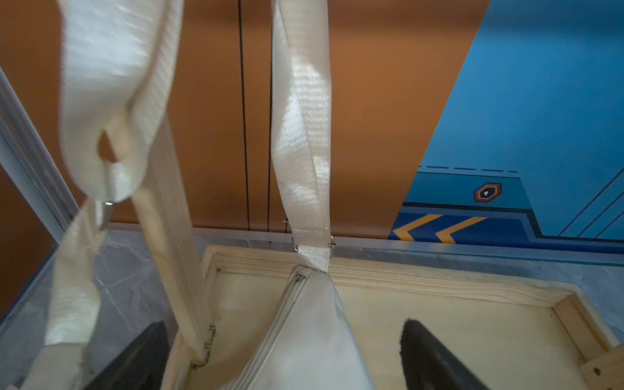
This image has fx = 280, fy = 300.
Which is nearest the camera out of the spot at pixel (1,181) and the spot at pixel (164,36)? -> spot at pixel (164,36)
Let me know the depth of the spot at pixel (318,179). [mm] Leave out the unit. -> 203
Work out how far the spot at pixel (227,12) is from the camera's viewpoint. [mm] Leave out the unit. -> 300
